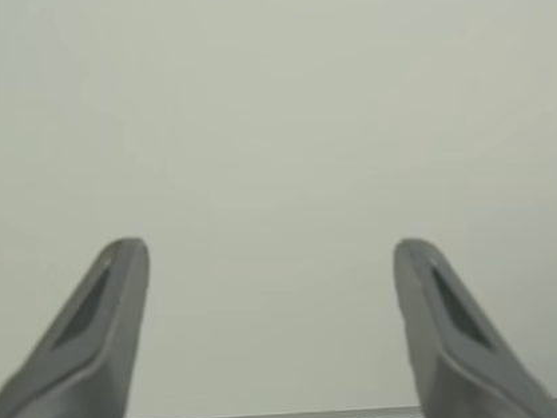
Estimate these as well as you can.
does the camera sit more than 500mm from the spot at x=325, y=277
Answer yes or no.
yes
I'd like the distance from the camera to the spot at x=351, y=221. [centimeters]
73.6cm
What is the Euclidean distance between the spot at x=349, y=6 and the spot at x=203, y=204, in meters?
0.254m
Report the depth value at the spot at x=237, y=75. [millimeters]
661mm
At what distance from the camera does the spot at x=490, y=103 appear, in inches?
27.9in
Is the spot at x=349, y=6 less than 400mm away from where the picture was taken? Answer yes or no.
no
